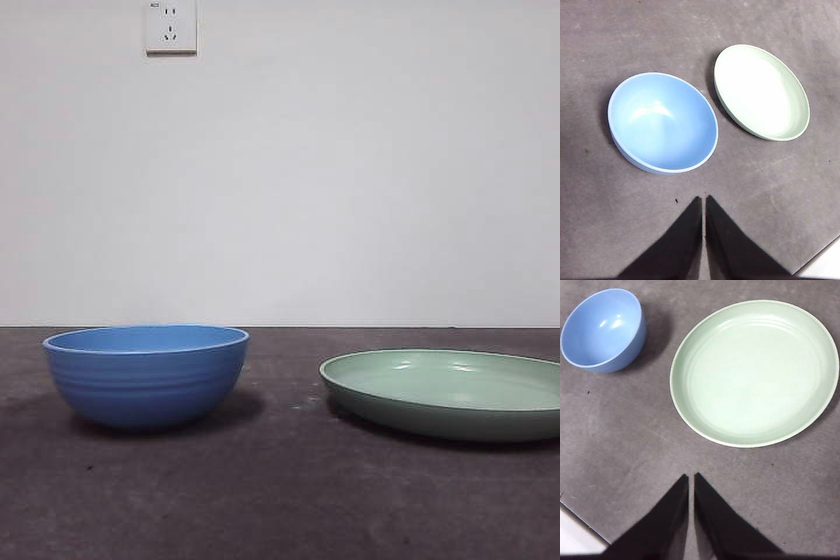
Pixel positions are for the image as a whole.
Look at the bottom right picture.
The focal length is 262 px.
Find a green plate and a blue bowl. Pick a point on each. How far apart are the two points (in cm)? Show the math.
Green plate: pixel (754, 373), depth ≈ 34.0 cm
Blue bowl: pixel (603, 329), depth ≈ 43.3 cm
Difference in the image plane ≈ 24.2 cm
Depth difference = 43.3 - 34.0 = 9.3 cm
Straight-line distance = sqrt(difference in the image plane^2 + depth difference^2) = sqrt(24.2^2 + 9.3^2) = 25.9 cm
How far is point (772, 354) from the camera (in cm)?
34.1
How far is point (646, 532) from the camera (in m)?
0.07
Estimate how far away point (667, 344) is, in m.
0.41
